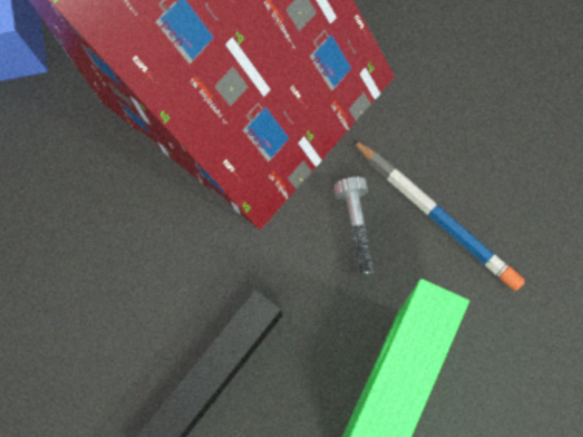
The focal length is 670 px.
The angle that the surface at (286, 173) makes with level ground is 51 degrees.
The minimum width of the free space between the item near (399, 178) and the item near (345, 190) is 0.5 inches.
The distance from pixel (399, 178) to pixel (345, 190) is 1.4 inches.
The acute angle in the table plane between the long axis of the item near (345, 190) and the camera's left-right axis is 81 degrees.
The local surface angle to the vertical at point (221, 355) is 90 degrees.
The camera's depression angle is 73 degrees.
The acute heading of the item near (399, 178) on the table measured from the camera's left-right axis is 44 degrees.
